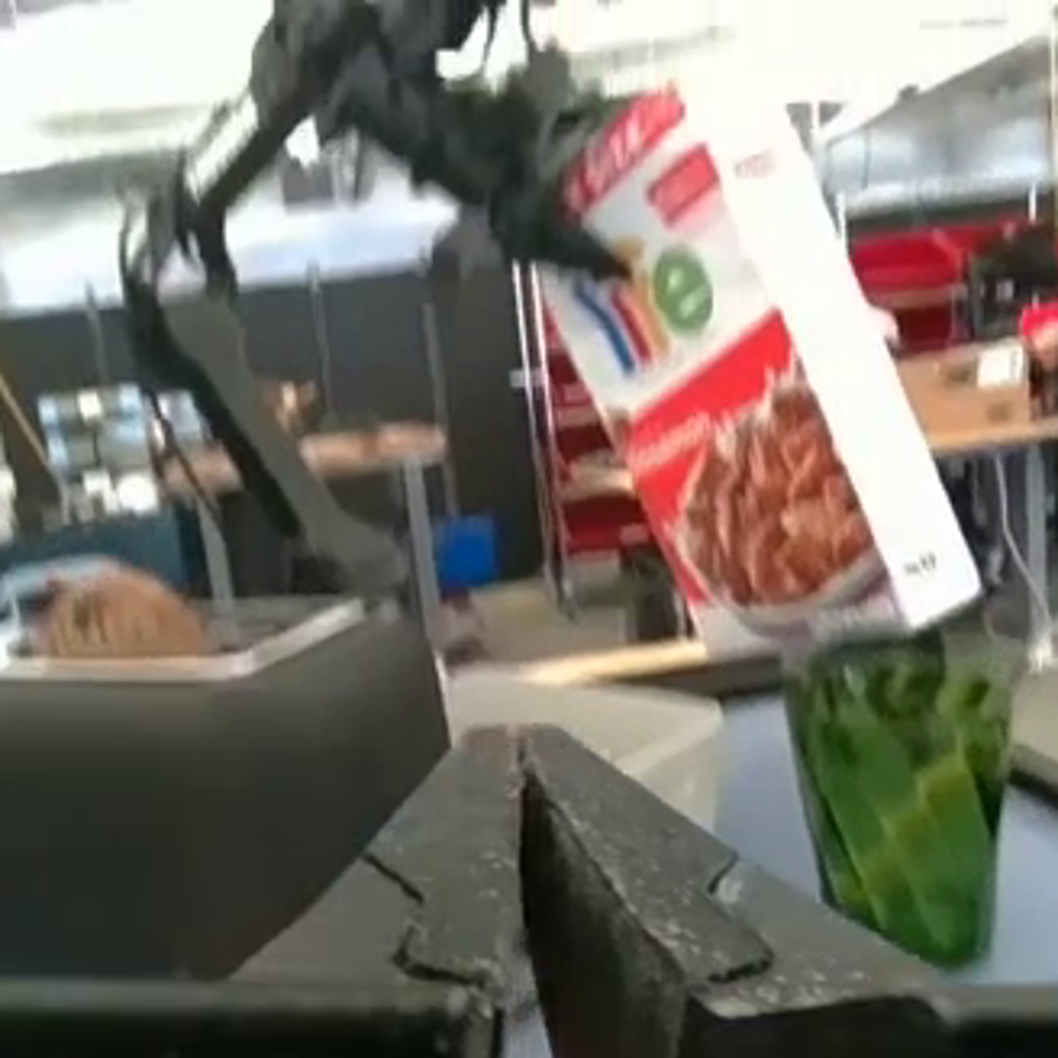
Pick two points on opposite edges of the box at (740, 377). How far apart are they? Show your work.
Actual span ≈ 15.7 cm
Edges: (631, 423), (876, 322)
Span in the image = √((876 − 631)² + (423 − 322)²) = 265 px
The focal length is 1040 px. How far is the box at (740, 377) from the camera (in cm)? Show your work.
Distance from the camera = focal length × actual span ÷ span in the image = 1040 × 15.7 ÷ 265 = 61.6 cm
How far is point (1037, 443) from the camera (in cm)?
324.4
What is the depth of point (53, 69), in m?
4.502
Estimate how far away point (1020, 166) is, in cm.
468.4
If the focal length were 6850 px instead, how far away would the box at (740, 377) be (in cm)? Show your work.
Distance from the camera = focal length × actual span ÷ span in the image = 6850 × 15.7 ÷ 265 = 405.8 cm
